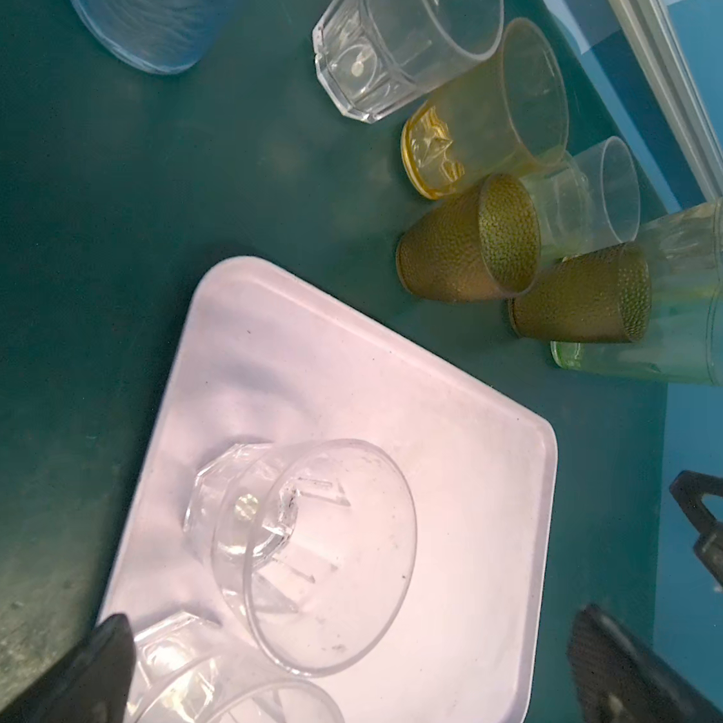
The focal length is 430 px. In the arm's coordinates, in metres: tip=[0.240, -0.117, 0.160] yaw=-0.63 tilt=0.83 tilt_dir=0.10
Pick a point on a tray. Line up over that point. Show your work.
Tray: pixel (288, 369)
Spot straight below the gripper: (153, 508)
Offset right in the image: about 0.072 m
Offset up in the image: about 0.064 m
Image right, in the arm's axes = (cos(yaw), sin(yaw)) = (cos(-0.63), sin(-0.63)) = (0.808, -0.589)
Image up, in the arm's axes = (-sin(yaw), cos(yaw)) = (0.589, 0.808)
Move = offset right * image right + offset up * image up = 0.072 * (0.808, -0.589) + 0.064 * (0.589, 0.808) = (0.096, 0.009) m
New position = tip + move = (0.240, -0.117) + (0.096, 0.009) = (0.336, -0.108) m
Length of the move = sqrt(0.096^2 + 0.009^2) = 0.096 m
Lined up to begin with (within 0.02 m)? 0.096 >= 0.02, so no
